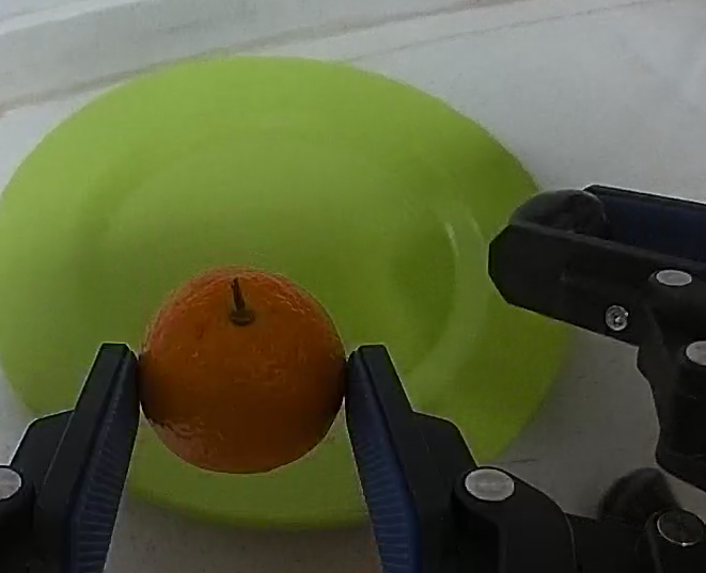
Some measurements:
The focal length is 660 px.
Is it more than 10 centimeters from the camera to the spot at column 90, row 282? yes
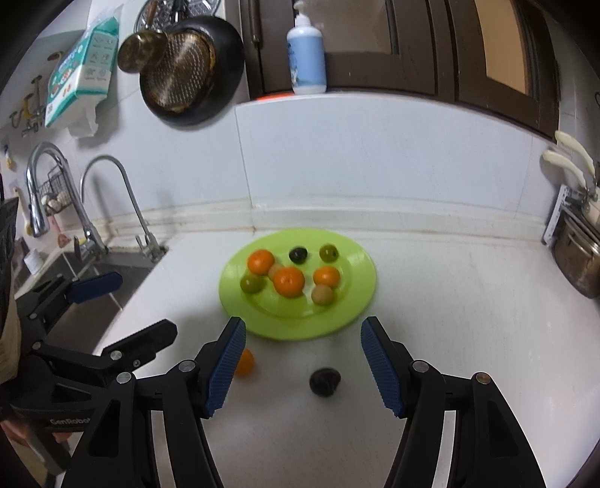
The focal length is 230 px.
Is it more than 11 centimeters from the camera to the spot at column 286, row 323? yes
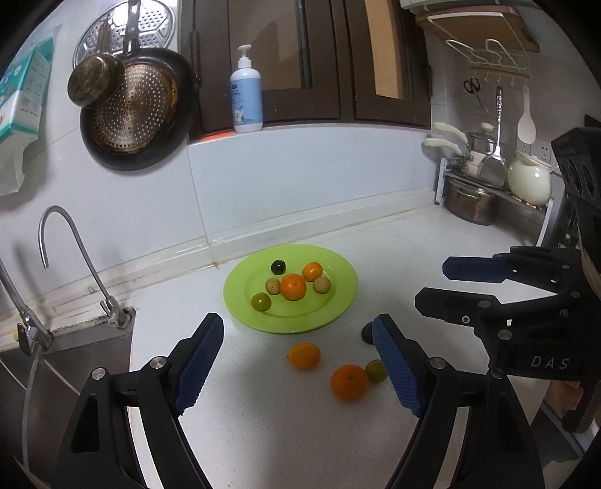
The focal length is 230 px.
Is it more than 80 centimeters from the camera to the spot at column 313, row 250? no
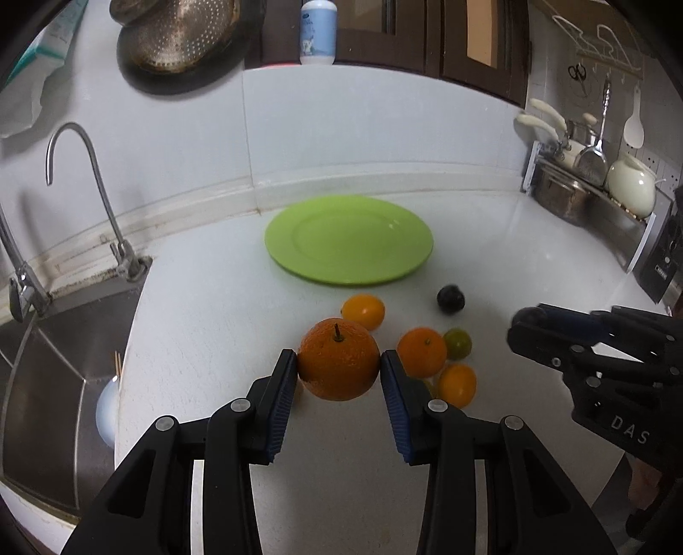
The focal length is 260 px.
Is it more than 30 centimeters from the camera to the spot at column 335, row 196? yes
